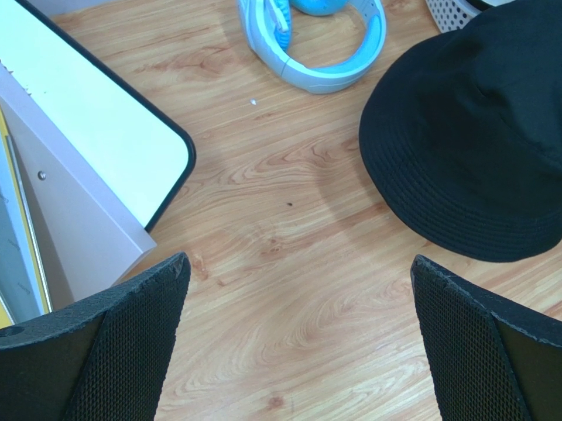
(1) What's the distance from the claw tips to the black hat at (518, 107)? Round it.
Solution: 8 inches.
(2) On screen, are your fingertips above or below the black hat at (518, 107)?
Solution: Below.
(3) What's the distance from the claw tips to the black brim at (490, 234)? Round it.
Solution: 11 inches.
